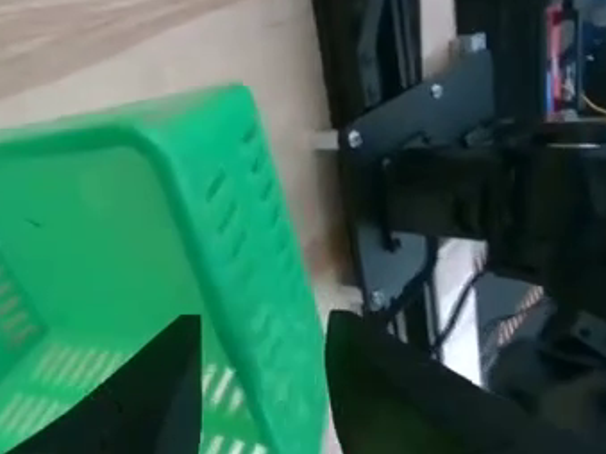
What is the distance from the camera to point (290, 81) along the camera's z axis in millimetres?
363

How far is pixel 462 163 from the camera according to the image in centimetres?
36.1

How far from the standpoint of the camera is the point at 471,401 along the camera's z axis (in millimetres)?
74

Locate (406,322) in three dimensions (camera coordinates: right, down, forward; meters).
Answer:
(0.078, 0.075, 0.469)

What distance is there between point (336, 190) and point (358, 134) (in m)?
0.051

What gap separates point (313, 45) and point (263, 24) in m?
0.052

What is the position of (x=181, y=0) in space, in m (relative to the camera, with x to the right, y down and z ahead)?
(-0.061, -0.113, 0.286)

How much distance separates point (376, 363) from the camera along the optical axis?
0.083 metres

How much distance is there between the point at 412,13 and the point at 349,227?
0.165m

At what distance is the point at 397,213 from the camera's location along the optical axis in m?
0.405

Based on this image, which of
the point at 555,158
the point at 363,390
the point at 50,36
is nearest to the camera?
the point at 363,390

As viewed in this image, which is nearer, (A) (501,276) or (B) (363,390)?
(B) (363,390)

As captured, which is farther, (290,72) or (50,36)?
(290,72)

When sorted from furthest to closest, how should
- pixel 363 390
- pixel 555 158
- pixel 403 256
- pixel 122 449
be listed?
pixel 403 256 > pixel 555 158 > pixel 363 390 > pixel 122 449

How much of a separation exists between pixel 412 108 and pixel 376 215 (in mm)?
84

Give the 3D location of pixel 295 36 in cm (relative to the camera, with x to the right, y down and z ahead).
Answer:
(-0.6, -11.7, 36.4)

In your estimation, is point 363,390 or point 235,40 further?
point 235,40

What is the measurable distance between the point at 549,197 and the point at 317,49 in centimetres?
16.8

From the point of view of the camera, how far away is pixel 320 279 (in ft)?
1.356

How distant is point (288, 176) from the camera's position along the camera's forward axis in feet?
1.215

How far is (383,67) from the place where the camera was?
1.350ft

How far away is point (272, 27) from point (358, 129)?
0.085 metres

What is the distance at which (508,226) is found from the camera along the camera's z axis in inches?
12.96
